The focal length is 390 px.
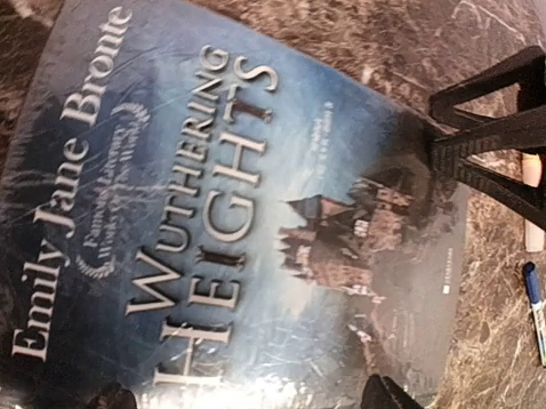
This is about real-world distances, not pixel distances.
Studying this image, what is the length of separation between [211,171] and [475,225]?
204 mm

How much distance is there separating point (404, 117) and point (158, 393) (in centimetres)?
15.9

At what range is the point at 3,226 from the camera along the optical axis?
3.63 inches

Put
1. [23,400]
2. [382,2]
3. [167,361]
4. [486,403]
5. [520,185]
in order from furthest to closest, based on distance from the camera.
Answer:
[486,403] → [382,2] → [520,185] → [167,361] → [23,400]

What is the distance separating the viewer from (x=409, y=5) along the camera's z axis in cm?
23.0

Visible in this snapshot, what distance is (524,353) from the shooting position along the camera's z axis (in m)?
0.298

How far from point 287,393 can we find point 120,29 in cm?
14.3

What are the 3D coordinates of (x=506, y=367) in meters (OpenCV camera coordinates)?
(0.202, 0.139, 0.277)

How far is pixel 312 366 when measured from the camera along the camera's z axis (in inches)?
5.65

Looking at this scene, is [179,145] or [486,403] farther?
[486,403]

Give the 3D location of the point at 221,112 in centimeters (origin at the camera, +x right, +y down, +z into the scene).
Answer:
(-1.7, -3.1, 13.0)

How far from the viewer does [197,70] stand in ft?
0.413

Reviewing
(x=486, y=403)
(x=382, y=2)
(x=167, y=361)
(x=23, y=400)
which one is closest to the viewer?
(x=23, y=400)

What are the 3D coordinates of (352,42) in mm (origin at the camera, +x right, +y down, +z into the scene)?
(44, -86, 196)

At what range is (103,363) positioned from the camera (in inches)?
4.11

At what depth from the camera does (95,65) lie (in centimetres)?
10.8

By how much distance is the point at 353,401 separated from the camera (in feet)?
0.506

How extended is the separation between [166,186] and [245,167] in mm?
29

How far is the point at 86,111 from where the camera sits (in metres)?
0.106

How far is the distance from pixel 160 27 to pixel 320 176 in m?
0.080

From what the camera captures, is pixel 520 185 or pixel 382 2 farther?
pixel 382 2

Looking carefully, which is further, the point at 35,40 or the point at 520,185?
the point at 520,185

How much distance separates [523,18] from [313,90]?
384 millimetres
